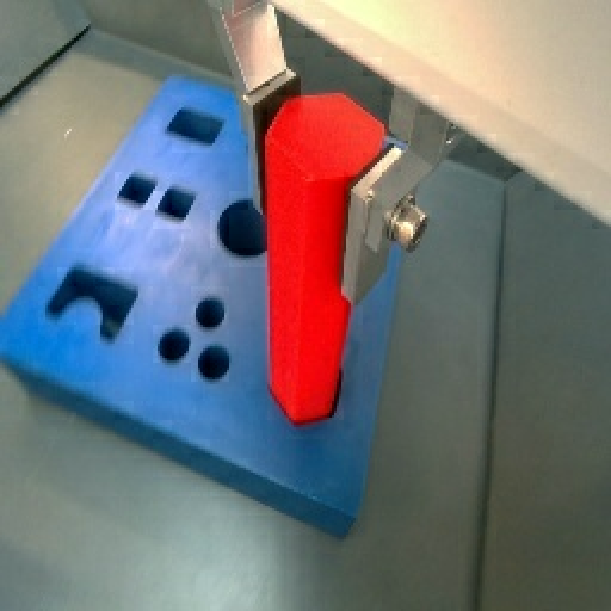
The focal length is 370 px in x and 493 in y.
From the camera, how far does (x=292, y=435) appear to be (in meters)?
0.201

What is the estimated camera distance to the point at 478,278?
0.321 m

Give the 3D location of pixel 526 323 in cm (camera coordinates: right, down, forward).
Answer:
(17.0, 1.0, 27.5)

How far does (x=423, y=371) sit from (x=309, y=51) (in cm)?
27.0

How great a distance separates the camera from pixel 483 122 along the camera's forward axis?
72mm

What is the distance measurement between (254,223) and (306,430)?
0.440 feet

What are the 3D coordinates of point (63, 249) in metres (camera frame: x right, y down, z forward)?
(-0.159, -0.028, 0.249)

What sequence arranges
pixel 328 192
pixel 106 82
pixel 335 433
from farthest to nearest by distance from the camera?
pixel 106 82 > pixel 335 433 > pixel 328 192

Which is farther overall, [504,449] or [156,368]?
[504,449]

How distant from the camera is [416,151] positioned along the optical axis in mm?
106

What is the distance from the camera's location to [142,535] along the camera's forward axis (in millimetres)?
224

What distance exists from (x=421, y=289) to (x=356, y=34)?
24.9cm

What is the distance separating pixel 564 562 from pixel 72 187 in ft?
1.387

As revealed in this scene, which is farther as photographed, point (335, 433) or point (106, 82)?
point (106, 82)

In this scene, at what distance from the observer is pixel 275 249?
14.1cm

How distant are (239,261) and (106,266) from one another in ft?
0.289

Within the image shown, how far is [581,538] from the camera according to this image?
19.2 cm

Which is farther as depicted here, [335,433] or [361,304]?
[361,304]

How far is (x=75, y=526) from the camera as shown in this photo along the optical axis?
0.736 ft

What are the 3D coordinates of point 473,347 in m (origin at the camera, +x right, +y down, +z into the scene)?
(0.137, 0.025, 0.291)

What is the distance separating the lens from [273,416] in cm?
20.5

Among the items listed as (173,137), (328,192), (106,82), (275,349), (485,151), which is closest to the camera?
(328,192)

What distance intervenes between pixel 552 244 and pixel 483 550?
184 millimetres
